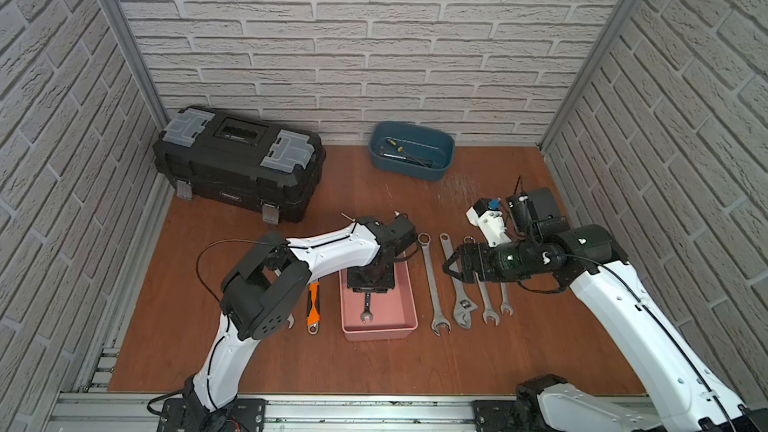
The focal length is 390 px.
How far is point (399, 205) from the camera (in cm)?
108.6
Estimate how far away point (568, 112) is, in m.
1.132
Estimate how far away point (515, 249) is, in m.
0.631
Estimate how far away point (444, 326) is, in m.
0.879
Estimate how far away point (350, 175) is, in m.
1.154
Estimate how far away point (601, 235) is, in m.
0.516
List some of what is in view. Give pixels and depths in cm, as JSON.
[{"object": "screwdriver in teal bin", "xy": [392, 149], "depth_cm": 120.8}, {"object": "teal plastic bin", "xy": [417, 150], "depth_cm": 121.4}, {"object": "black plastic toolbox", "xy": [291, 163], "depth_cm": 93.8}]
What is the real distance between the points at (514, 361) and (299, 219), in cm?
59.9
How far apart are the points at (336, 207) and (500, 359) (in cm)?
52.7
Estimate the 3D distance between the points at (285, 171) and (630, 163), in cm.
80.3
